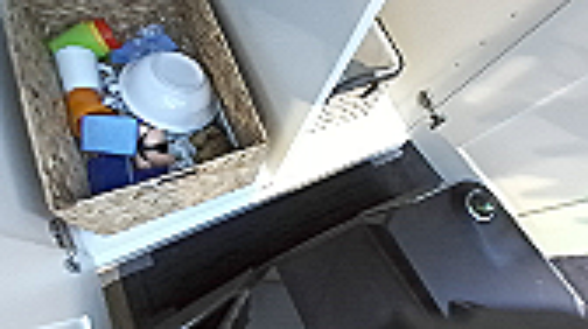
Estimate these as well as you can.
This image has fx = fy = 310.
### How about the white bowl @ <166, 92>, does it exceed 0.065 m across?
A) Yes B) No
A)

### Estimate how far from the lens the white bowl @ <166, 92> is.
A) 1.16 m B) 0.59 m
B)

